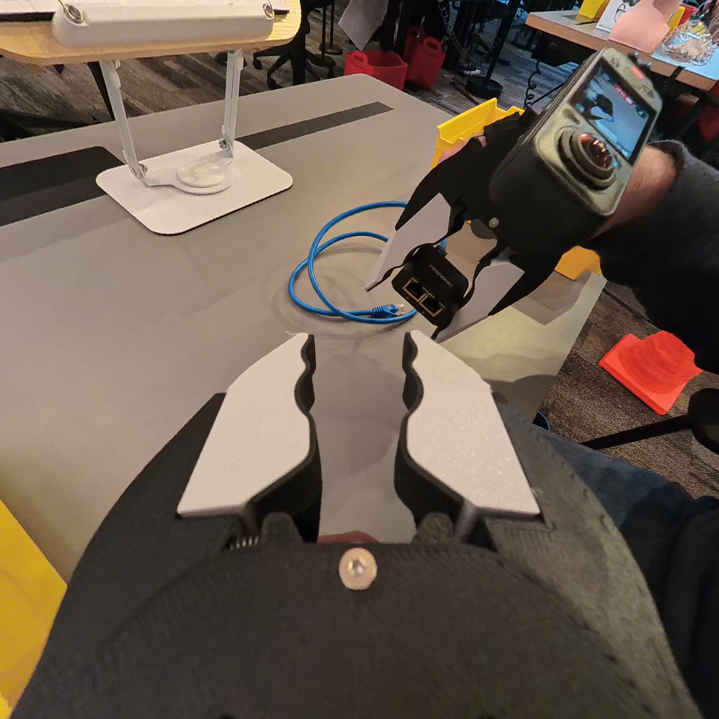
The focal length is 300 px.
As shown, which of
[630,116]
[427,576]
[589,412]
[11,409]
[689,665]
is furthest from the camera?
[589,412]

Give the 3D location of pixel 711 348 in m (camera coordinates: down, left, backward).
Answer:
(-0.010, -0.312, -0.267)

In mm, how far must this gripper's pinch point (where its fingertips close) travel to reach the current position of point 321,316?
205

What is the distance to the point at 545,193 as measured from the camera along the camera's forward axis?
0.359 feet

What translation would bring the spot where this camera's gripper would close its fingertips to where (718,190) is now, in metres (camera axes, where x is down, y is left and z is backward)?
(-0.105, -0.243, -0.062)

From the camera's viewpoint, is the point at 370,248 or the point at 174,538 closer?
the point at 174,538

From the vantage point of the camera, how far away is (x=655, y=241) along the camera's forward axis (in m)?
0.225

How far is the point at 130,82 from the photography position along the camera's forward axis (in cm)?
205.7

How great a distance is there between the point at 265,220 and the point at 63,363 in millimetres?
279

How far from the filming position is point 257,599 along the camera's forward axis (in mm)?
45

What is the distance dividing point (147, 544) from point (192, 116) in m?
0.721

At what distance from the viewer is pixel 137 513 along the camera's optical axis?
0.061m

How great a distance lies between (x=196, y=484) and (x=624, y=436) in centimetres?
94.6

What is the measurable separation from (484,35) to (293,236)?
5319 millimetres

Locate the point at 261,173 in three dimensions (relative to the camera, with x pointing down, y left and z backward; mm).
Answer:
(-287, 152, -467)

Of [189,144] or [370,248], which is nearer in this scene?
[370,248]

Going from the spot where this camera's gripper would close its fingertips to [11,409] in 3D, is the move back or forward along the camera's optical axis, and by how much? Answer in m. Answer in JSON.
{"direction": "forward", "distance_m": 0.099}

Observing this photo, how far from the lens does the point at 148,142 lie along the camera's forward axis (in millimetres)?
472

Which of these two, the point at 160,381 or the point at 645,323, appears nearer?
the point at 160,381

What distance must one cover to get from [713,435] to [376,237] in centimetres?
39.6

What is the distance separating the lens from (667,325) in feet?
0.908

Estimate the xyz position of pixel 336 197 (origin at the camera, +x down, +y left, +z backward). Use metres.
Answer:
(-0.254, 0.036, -0.471)

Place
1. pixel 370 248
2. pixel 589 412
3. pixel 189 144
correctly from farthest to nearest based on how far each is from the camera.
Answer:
pixel 589 412 → pixel 189 144 → pixel 370 248

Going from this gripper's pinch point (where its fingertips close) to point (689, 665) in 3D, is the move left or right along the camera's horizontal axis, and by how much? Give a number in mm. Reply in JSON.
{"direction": "right", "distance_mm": 196}

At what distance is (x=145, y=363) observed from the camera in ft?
0.916

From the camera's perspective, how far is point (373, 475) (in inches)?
10.10

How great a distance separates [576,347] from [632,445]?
44.2 centimetres
